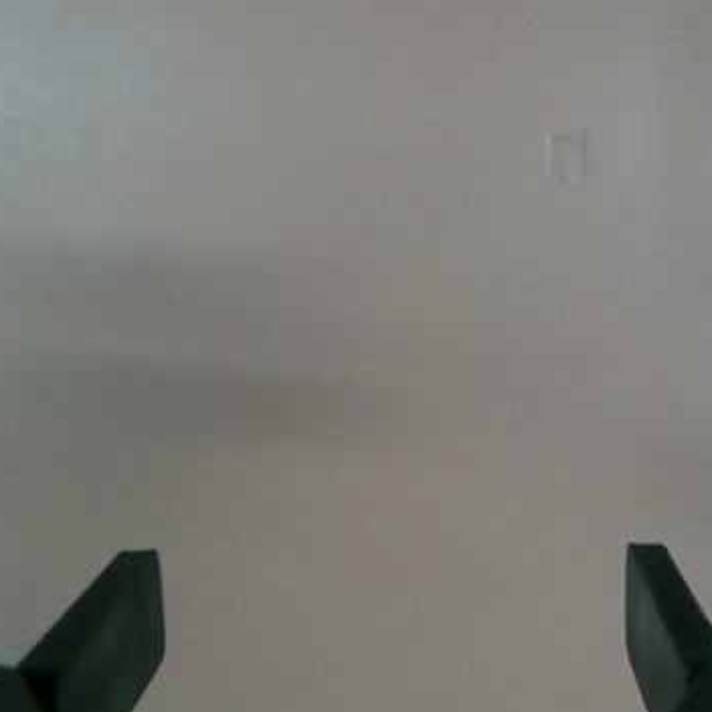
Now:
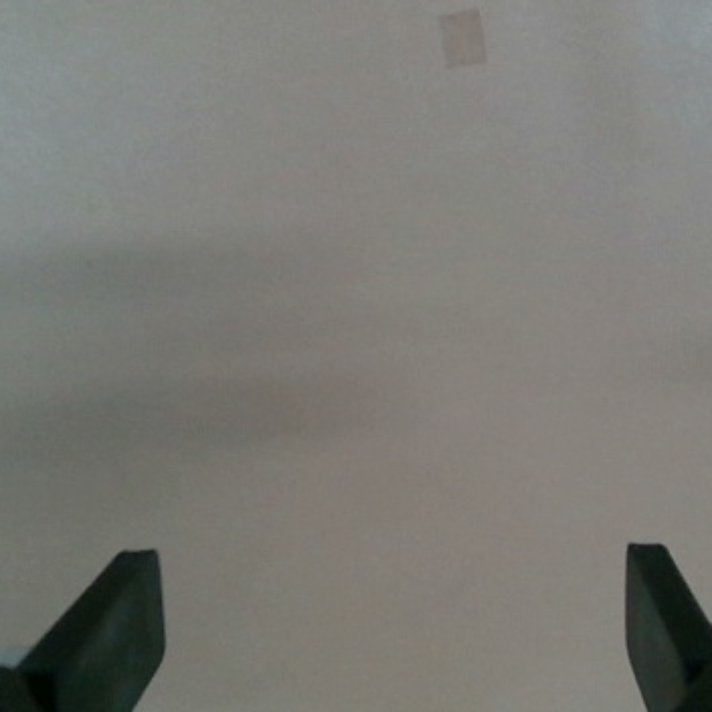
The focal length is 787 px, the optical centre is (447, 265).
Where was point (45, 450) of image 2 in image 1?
[87, 472]
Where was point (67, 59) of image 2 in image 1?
[195, 109]
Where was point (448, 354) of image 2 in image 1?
[495, 455]
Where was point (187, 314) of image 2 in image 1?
[252, 367]
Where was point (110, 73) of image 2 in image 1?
[231, 129]
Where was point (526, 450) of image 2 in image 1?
[554, 565]
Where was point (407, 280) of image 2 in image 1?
[470, 375]
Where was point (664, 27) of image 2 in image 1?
out of view
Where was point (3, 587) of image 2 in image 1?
[13, 600]
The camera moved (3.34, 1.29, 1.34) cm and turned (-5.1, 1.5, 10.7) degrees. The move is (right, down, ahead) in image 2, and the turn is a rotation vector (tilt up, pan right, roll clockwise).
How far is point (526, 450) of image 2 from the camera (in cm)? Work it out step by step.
Match in image 1: (554, 565)
Lens distortion: small
With the camera's turn undone = (554, 565) rotated by (5.1, -1.5, -10.7) degrees = (576, 464)
Disparity in x = 576 − 526 = 50 px
Pixels from centre = 576 − 447 = 129 px
Depth = (focal length × move right − pixels from centre × move ahead) / disparity = (787 × 3.34 − 129 × 1.34) / 50 = (2628.58 − 172.86) / 50 = 2455.72 / 50 = 49.1 cm
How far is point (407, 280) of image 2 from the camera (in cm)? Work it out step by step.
Match in image 1: (470, 375)
Lens distortion: small
With the camera's turn undone = (470, 375) rotated by (5.1, -1.5, -10.7) degrees = (463, 300)
Disparity in x = 463 − 407 = 56 px
Pixels from centre = 463 − 447 = 16 px
Depth = (focal length × move right − pixels from centre × move ahead) / disparity = (787 × 3.34 − 16 × 1.34) / 56 = (2628.58 − 21.44) / 56 = 2607.14 / 56 = 46.6 cm
